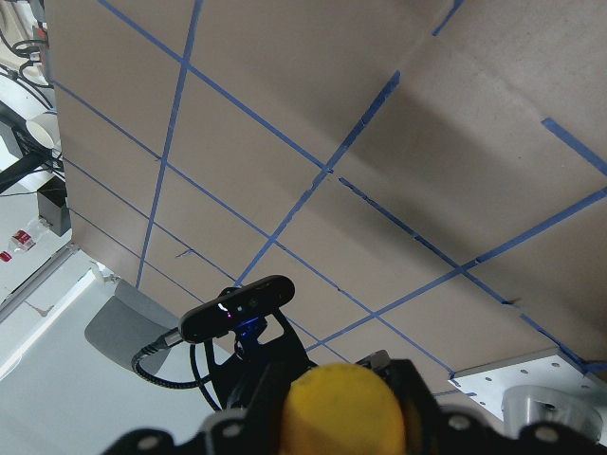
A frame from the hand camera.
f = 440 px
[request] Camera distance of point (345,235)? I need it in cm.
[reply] 69.3 cm from the camera.
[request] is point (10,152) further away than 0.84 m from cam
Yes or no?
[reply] yes
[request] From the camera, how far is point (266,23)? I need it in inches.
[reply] 19.3 in or so.
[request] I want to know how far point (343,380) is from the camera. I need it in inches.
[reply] Point (343,380) sits about 5.1 in away.
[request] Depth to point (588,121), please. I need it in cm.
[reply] It's 40.5 cm away.
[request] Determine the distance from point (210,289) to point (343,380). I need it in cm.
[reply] Around 101.6 cm, point to point.
